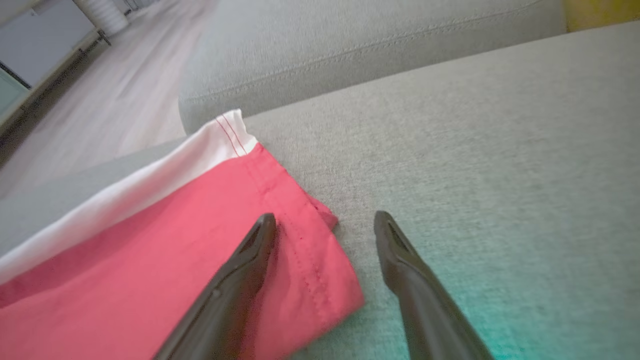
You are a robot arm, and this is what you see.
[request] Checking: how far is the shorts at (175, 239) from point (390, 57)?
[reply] About 31 cm
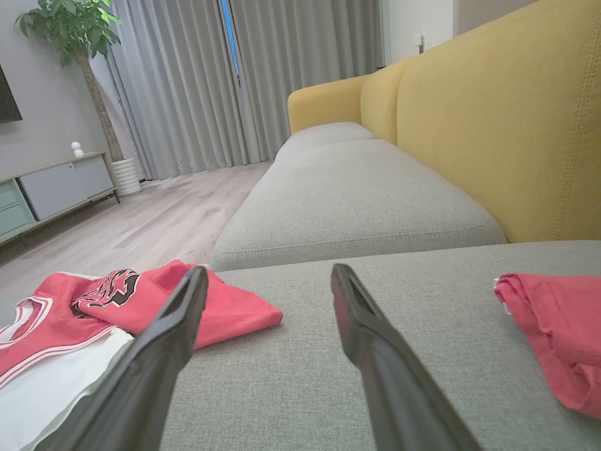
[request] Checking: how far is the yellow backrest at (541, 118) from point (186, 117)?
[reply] About 361 cm
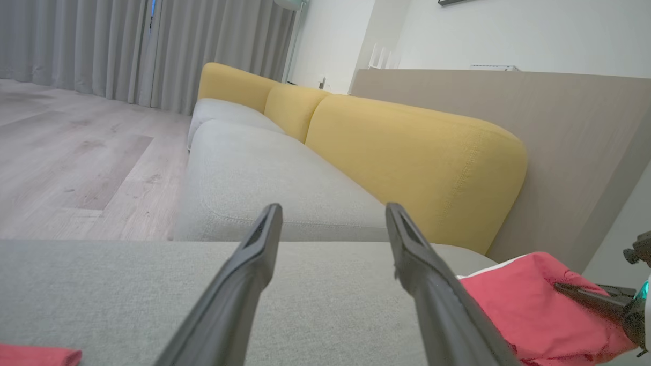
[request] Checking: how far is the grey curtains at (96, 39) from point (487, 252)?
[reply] About 370 cm
